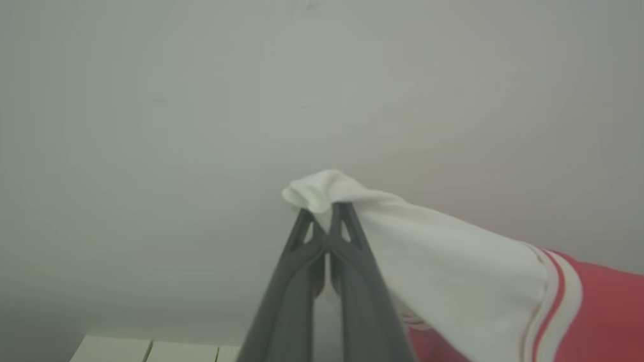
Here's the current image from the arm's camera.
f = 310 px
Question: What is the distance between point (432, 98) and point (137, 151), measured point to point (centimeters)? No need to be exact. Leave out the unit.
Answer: 27

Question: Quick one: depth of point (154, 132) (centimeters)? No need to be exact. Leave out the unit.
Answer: 28

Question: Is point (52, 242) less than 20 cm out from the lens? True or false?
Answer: false

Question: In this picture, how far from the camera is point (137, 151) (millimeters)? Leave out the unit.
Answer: 283

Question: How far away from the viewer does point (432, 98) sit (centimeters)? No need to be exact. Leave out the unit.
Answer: 27

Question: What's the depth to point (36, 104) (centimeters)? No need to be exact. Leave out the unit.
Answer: 27

